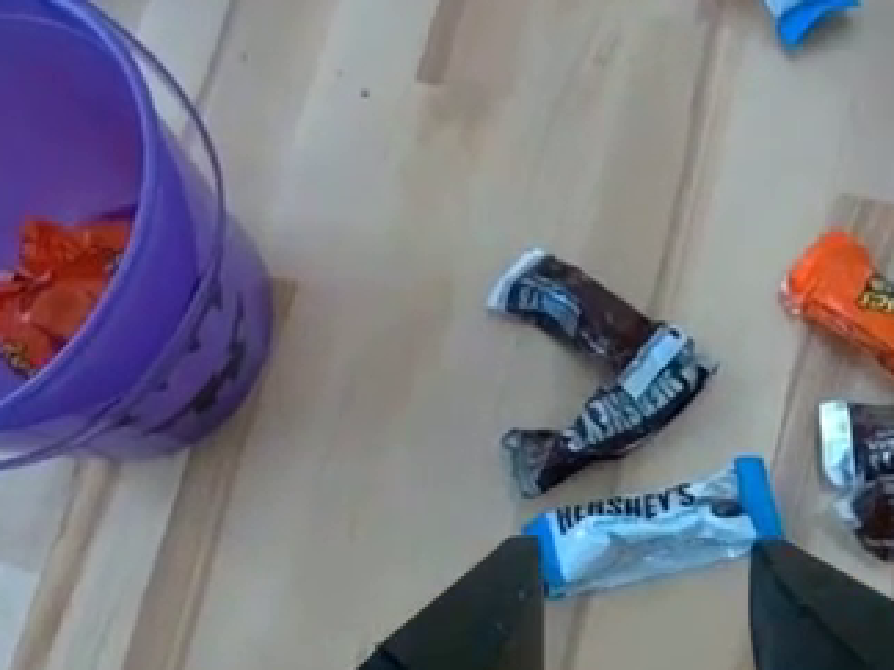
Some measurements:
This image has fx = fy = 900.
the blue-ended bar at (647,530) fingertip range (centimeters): 19.2
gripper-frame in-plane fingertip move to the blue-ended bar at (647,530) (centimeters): 1.6 right; 8.1 down
